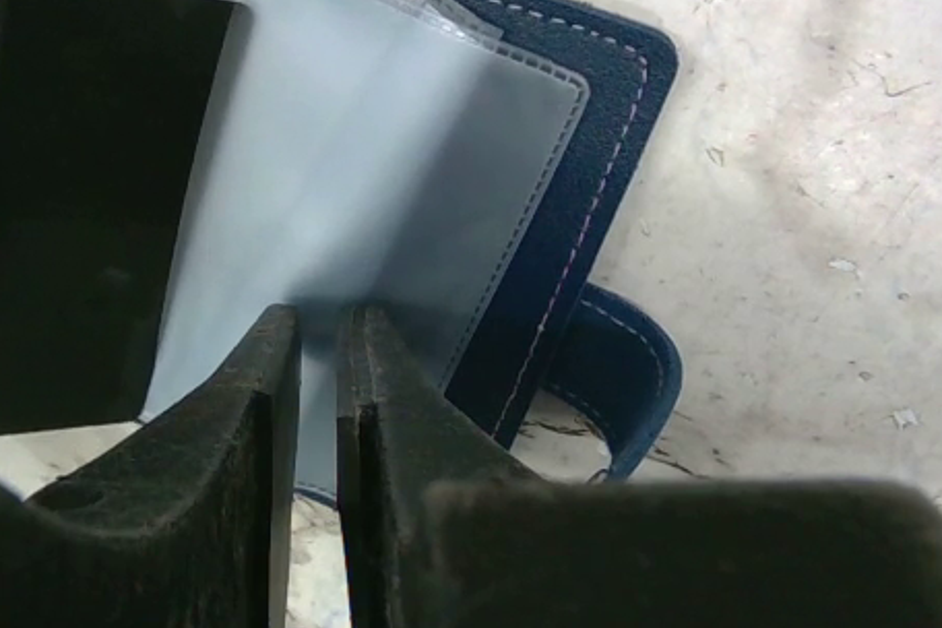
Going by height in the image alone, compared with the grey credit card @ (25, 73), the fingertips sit lower.
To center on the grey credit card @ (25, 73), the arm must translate left.
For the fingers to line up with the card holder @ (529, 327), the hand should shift 3.3 cm to the right.
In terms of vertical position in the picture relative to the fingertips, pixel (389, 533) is further down.
